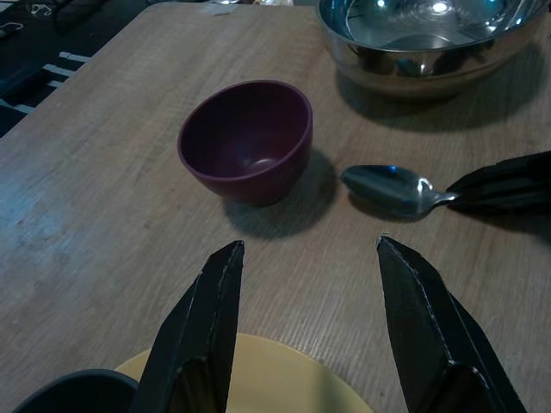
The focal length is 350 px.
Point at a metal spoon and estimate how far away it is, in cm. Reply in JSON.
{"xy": [402, 194], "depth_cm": 26.2}
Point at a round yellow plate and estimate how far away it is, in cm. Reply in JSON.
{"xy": [276, 379], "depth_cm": 20.3}
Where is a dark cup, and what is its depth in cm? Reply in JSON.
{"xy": [245, 139], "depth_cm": 30.8}
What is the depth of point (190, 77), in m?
0.43
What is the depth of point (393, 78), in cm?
28.0
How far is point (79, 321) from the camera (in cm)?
27.1
